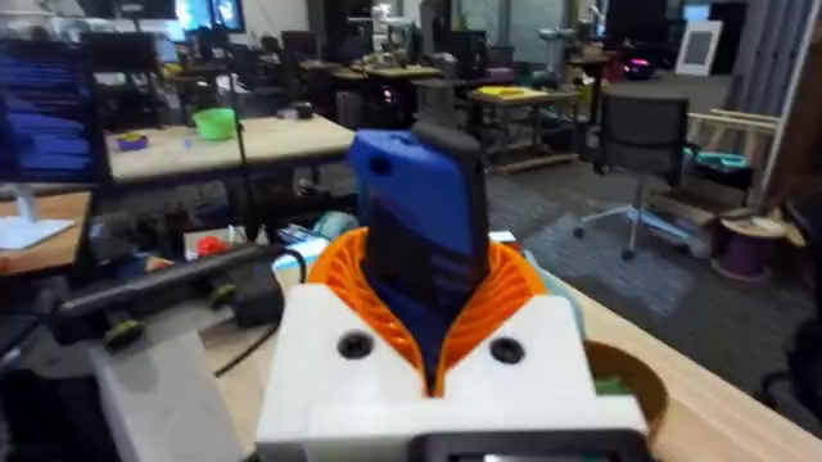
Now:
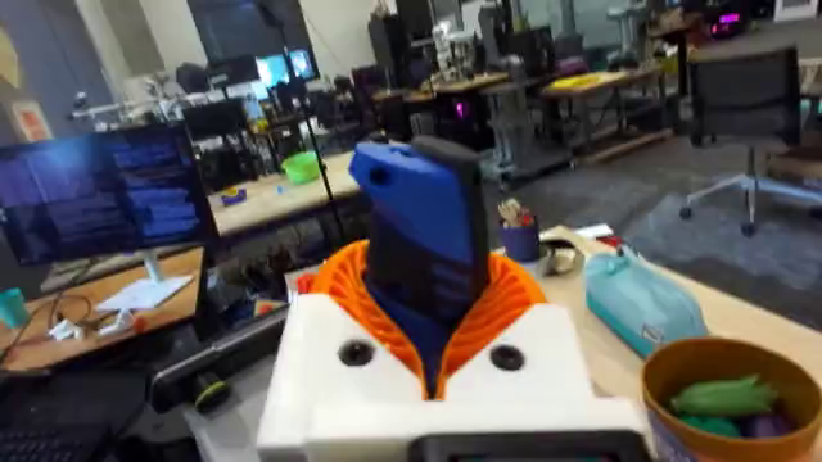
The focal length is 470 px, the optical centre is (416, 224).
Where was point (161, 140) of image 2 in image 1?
[55, 62]
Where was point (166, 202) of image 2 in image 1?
[53, 133]
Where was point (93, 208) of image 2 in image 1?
out of view
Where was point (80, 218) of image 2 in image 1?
out of view
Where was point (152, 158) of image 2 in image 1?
[42, 81]
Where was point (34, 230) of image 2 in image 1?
out of view
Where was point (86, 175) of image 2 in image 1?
out of view
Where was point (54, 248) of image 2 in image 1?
out of view
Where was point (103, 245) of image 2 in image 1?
out of view
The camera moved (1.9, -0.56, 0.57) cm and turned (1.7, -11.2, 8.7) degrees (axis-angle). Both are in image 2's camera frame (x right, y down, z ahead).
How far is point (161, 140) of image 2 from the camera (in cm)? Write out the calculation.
In image 1: (55, 62)
Lens distortion: small
Without the rotation = (55, 62) rotated by (-1.7, 11.2, -8.7) degrees = (169, 138)
Parallax in x = 169 - 161 = 8 px, too small to triangulate
Depth: about 111.8 cm
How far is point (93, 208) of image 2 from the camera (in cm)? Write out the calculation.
In image 1: out of view, so can't triangulate
Depth: about 115.2 cm
